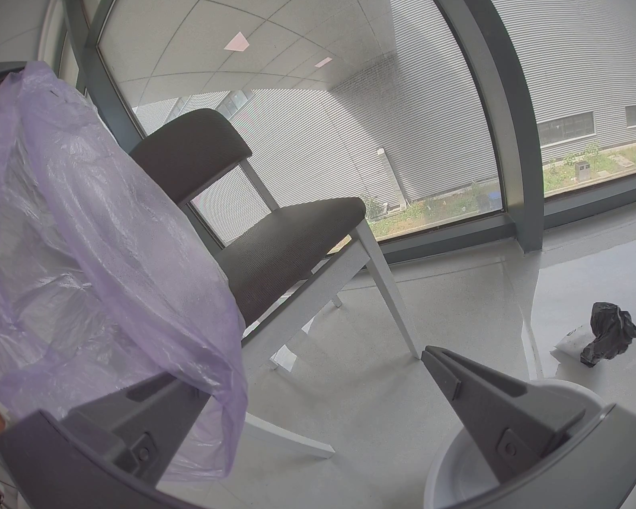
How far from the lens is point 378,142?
1.964 feet

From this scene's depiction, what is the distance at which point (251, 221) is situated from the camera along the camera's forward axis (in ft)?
3.37

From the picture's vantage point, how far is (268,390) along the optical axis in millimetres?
620

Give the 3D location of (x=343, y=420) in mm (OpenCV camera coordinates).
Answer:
(61, 410, 432)

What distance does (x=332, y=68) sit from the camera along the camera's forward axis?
19.41 inches

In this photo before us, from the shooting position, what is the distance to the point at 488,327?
1.324 feet

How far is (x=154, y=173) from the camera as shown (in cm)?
40.6

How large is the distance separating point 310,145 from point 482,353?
800 millimetres

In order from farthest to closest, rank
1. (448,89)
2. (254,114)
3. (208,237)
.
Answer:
1. (208,237)
2. (254,114)
3. (448,89)

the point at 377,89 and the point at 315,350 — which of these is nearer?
the point at 377,89

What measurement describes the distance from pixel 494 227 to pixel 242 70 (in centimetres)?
101.5

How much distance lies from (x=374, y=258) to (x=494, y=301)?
1.369 feet

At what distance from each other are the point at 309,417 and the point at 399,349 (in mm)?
304

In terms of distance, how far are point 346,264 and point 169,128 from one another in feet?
1.80

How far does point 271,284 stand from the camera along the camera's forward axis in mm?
224

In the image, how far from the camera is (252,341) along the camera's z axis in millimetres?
239

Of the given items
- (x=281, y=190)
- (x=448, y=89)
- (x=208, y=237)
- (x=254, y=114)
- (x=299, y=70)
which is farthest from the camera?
(x=208, y=237)

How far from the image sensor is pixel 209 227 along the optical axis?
119.0 cm

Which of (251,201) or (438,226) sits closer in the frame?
(438,226)

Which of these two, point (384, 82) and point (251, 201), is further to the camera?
point (251, 201)

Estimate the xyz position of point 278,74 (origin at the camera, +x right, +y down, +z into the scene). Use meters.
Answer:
(-0.135, -0.595, 0.547)

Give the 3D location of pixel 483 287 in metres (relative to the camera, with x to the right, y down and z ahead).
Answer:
(0.466, 0.096, 0.485)

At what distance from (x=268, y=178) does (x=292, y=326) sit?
2.389 feet
